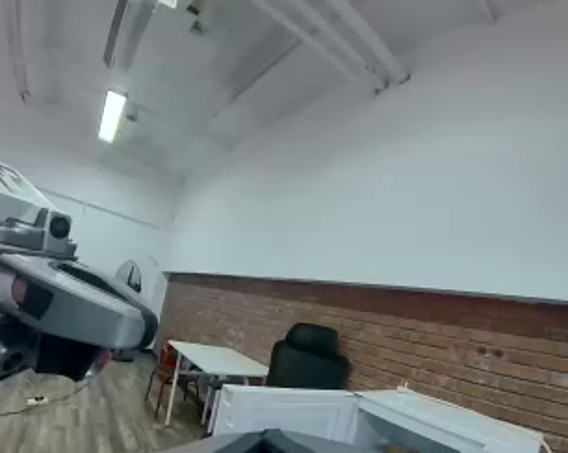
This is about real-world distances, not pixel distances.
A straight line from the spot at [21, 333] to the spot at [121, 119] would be 420.1 cm long.
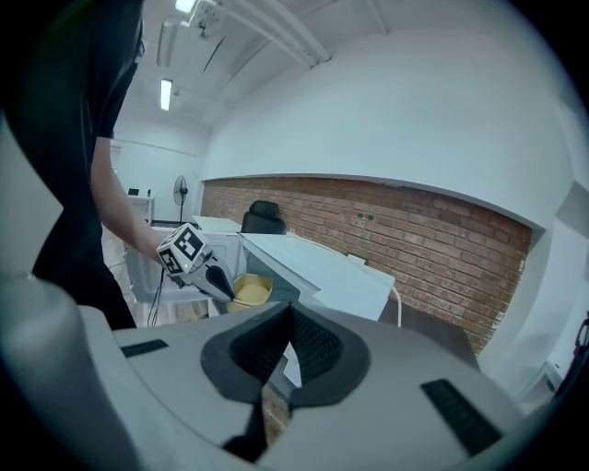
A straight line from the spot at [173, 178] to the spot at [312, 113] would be 403.4 cm long.
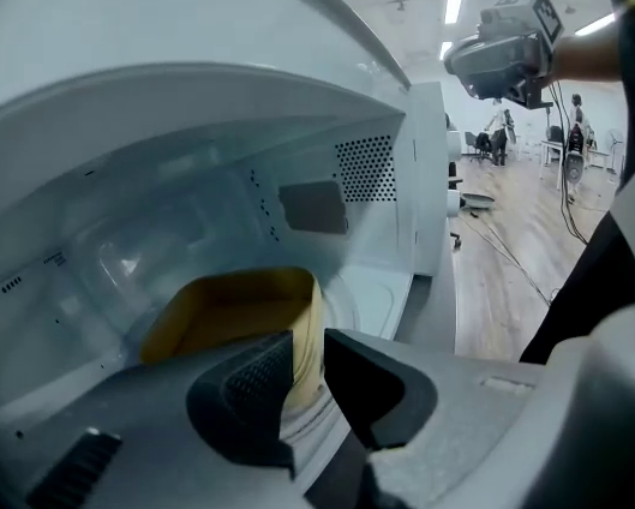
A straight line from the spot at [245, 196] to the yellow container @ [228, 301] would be 17.7 cm long.
